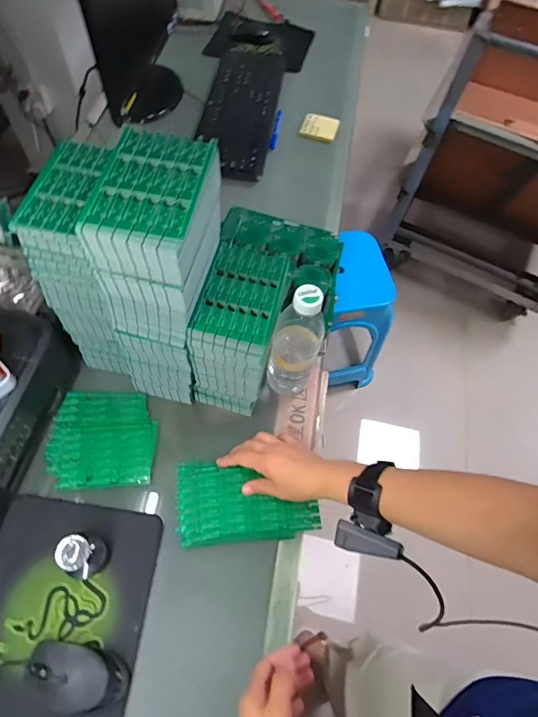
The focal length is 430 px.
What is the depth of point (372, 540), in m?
0.461
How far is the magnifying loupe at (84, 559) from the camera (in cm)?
52.6
